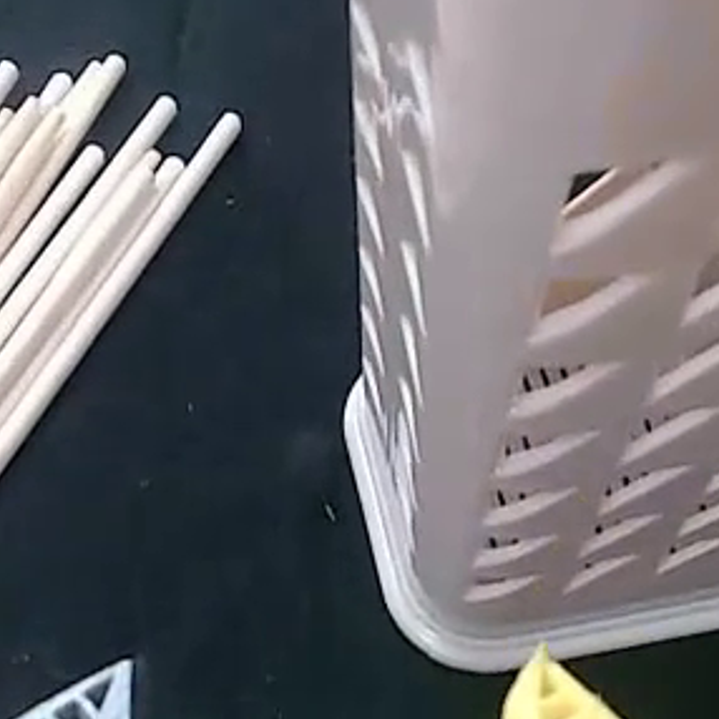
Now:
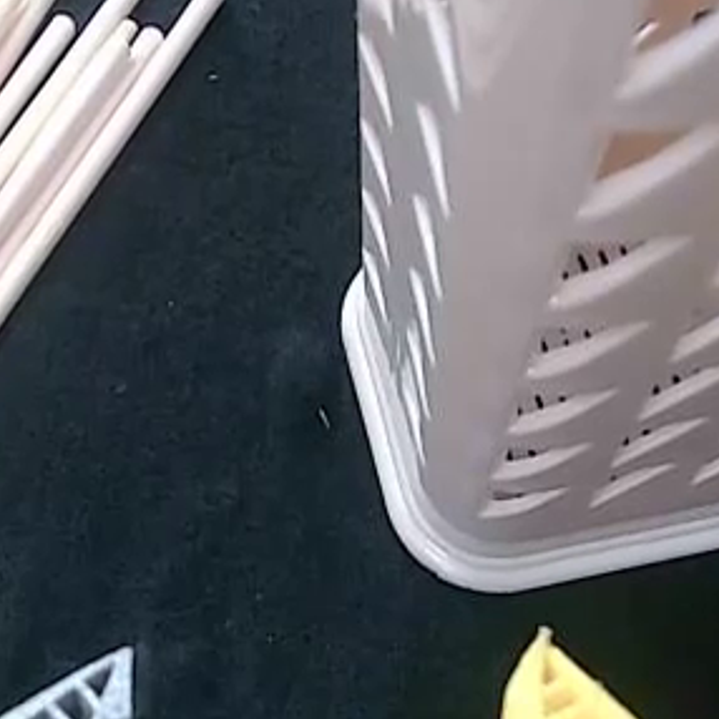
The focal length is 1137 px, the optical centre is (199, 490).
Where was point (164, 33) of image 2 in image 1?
[186, 162]
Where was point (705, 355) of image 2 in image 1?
[650, 460]
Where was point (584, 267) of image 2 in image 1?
[533, 386]
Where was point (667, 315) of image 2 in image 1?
[613, 425]
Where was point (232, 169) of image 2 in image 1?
[244, 285]
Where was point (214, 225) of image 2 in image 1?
[228, 334]
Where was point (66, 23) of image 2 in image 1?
[97, 153]
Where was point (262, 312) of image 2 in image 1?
[271, 414]
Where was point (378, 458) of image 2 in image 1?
[375, 547]
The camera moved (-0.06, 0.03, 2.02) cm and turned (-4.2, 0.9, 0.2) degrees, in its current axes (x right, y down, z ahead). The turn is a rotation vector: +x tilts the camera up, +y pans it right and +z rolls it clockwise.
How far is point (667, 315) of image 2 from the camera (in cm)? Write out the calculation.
Same point in image 1: (613, 425)
Lens distortion: small
Corrected for the turn = (613, 425) rotated by (4.2, -0.9, -0.2) degrees = (595, 340)
Disparity in x = 595 - 667 = -72 px
Pixels from centre = 595 - 199 = 396 px
Depth = (focal length * move right - pixels from centre * move ahead) / disparity = (1137 * (-0.06) - 396 * 2.02) / (-72) = (-68.22 - 799.92) / (-72) = -868.14 / (-72) = 12.1 cm
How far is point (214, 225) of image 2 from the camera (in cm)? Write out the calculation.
Same point in image 1: (228, 334)
Lens distortion: small
Corrected for the turn = (228, 334) rotated by (4.2, -0.9, -0.2) degrees = (210, 248)
Disparity in y = 248 - 225 = 23 px
Pixels from centre = 248 - 490 = -242 px
Depth = (focal length * move down - pixels from centre * move ahead) / disparity = (1137 * 0.03 - (-242) * 2.02) / 23 = (34.11 - (-488.84)) / 23 = 522.95 / 23 = 22.7 cm
